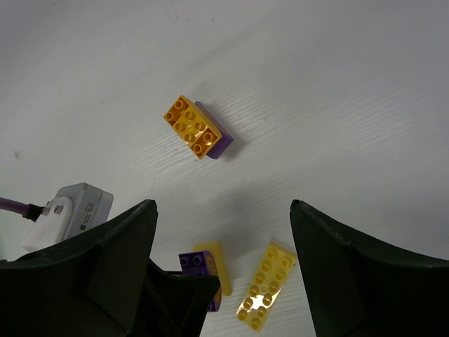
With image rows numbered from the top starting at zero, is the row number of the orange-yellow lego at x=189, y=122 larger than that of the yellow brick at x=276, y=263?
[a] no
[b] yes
a
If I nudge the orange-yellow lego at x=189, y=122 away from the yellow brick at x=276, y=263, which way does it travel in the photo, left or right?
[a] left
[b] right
a
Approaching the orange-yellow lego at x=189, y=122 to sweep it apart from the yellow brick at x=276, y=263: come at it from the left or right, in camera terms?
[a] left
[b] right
b
